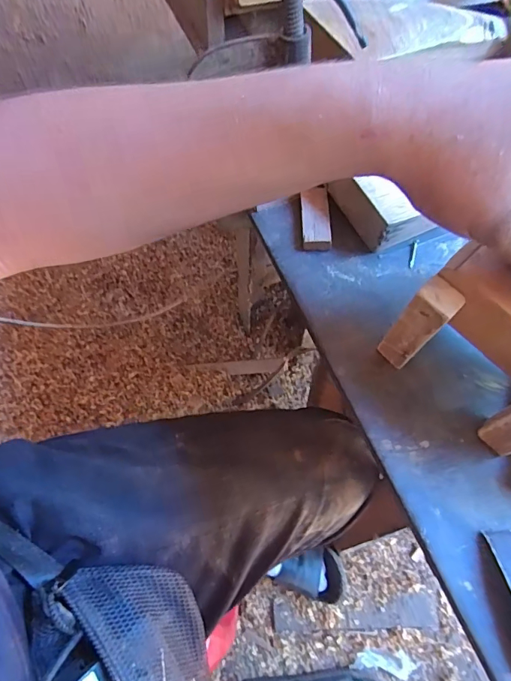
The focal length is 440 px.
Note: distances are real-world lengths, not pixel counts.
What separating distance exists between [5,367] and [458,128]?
1.047m

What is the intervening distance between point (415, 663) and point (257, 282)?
2.681 ft

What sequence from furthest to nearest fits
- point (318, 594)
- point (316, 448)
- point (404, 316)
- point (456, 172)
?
1. point (318, 594)
2. point (316, 448)
3. point (404, 316)
4. point (456, 172)

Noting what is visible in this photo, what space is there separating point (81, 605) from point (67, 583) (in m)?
0.020

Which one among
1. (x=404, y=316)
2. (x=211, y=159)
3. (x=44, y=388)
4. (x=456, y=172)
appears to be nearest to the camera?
(x=456, y=172)

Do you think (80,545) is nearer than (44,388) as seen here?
Yes

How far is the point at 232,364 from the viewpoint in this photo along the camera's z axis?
1018mm

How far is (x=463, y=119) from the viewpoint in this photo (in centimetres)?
17.7

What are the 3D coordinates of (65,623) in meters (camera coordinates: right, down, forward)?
(-0.137, 0.204, 0.297)

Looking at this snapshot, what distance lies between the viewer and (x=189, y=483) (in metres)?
0.386

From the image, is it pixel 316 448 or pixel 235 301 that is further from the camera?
pixel 235 301

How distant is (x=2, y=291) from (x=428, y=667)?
121.4 centimetres

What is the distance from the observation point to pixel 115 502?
359 millimetres

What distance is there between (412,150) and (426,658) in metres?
0.966

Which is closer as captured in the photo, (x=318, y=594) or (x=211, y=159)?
(x=211, y=159)

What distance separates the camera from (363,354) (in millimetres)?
302

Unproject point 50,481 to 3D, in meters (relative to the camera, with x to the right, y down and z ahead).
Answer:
(-0.173, 0.120, 0.357)

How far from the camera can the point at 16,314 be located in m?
1.047

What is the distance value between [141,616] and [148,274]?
0.917m

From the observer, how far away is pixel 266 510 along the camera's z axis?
0.410 meters

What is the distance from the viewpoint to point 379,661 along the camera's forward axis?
0.794 m

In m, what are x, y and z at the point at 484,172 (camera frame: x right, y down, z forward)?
(0.089, -0.065, 0.179)

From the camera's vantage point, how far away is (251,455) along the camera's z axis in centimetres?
41.9
